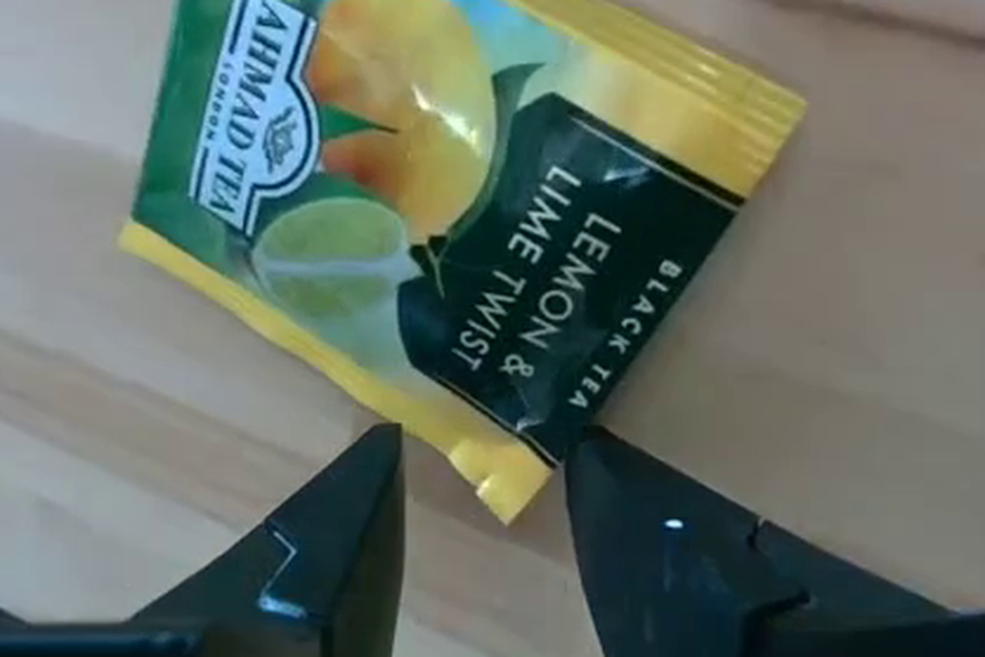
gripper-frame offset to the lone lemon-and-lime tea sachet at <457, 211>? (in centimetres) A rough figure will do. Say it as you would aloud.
one centimetre to the left, four centimetres up, zero centimetres back
